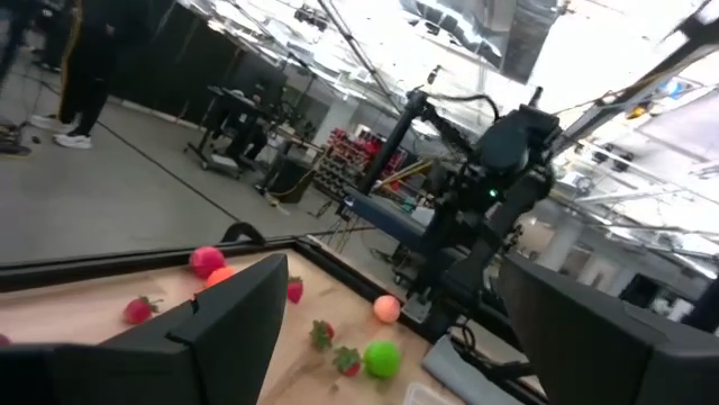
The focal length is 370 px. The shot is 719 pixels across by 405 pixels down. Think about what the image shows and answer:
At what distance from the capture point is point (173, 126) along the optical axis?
16.047ft

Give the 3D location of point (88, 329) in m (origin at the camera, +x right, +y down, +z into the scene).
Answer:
(-0.264, 0.118, 0.347)

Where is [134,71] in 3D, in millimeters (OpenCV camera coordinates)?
(-2668, -1577, 4211)

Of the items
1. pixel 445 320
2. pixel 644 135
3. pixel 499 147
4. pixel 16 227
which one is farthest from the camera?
pixel 644 135

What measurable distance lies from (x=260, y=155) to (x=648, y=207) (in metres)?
4.803

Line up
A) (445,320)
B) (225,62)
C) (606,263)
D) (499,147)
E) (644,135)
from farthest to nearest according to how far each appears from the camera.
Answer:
(225,62) > (606,263) > (644,135) > (445,320) > (499,147)

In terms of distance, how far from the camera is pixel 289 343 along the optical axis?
1.634 ft

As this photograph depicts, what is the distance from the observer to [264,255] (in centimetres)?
75.8

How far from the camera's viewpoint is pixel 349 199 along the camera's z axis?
1.277 meters

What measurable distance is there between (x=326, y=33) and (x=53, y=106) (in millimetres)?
3166

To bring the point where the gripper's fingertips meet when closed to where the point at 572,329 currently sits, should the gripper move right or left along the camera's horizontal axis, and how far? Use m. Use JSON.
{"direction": "right", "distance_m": 0.034}

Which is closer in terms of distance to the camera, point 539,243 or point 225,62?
point 539,243

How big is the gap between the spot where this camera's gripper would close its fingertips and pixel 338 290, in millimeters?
660

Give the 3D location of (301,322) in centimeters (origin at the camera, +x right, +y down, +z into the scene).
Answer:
(-9.5, 18.1, 56.8)

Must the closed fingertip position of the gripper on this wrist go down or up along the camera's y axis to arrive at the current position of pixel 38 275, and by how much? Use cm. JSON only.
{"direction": "down", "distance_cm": 5.0}

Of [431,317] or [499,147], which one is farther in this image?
[431,317]

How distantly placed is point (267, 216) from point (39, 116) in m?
1.982

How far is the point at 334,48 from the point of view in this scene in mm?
4934

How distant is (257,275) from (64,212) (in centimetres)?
259.3

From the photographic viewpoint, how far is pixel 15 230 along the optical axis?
1.733 metres

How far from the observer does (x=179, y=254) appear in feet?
1.724

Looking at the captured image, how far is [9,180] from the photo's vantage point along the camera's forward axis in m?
2.106

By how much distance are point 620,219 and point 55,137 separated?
5.968 m

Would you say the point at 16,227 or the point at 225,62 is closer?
the point at 16,227

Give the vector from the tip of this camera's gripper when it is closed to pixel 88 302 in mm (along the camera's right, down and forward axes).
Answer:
(-300, 82, 270)

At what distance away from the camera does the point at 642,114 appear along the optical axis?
3.672m

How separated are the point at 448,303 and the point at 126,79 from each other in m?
4.834
